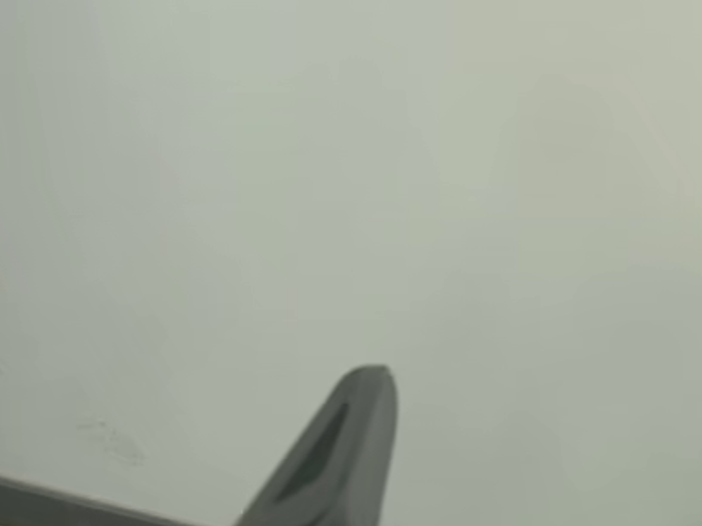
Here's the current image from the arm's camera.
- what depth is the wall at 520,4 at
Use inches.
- 13.4 in
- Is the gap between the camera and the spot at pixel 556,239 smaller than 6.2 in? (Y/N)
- N
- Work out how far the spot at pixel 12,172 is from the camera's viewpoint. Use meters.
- 0.483 m
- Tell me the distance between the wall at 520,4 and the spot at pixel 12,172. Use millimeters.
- 282 mm
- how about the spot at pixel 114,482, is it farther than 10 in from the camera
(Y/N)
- Y
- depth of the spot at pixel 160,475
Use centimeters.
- 56.5 cm
